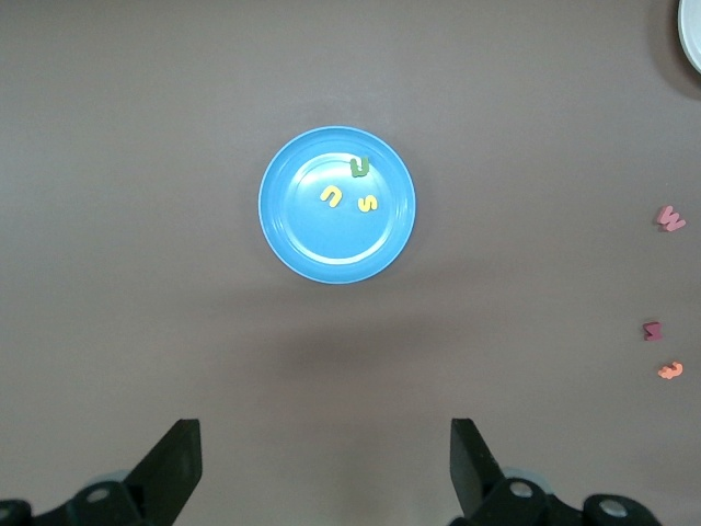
- depth at point (181, 311): 579 mm
- depth at the blue plate @ (319, 247): 558 mm
- depth at point (47, 212): 552 mm
- depth at point (587, 472): 636 mm
- depth at point (312, 457): 622 mm
- depth at point (82, 381): 594 mm
